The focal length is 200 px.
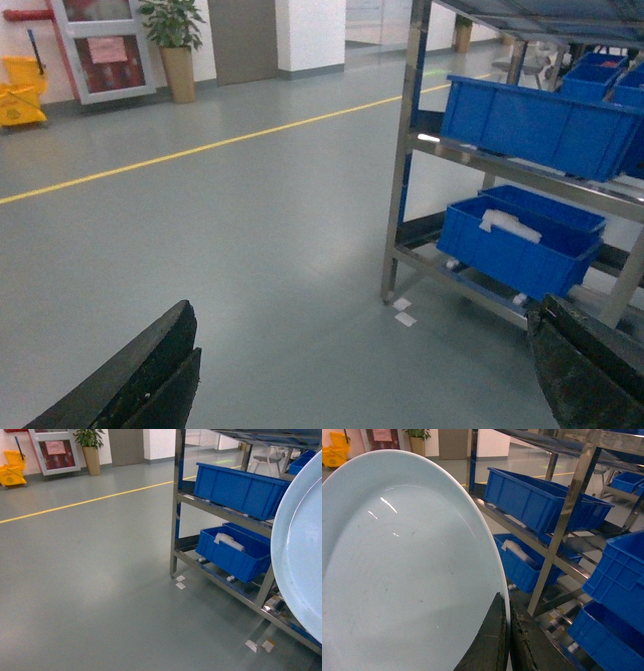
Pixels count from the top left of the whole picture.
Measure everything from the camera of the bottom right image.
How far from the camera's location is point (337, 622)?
146mm

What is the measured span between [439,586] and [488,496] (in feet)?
3.437

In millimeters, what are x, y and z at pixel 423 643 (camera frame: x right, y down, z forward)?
(-38, 54, 121)

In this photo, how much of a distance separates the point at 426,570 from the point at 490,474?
3.431 feet

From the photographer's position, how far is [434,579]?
0.121m

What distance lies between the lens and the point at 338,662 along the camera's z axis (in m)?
0.139

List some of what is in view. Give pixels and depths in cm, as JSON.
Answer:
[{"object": "blue tray", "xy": [518, 568], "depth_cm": 116.9}]

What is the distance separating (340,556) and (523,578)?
1.063 m

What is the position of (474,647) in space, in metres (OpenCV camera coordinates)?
(-0.004, 0.030, 0.065)

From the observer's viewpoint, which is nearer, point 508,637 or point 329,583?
point 508,637

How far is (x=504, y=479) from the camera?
996 mm

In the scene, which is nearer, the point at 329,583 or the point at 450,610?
the point at 450,610

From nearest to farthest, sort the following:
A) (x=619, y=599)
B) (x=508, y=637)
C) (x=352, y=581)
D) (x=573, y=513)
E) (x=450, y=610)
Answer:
(x=508, y=637), (x=450, y=610), (x=352, y=581), (x=619, y=599), (x=573, y=513)

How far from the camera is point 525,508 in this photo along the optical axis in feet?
3.000

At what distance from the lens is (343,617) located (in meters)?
0.146

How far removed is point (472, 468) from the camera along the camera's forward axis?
1.092 meters

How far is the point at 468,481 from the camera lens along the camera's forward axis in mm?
1145

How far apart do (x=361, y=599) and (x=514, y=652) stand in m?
0.118
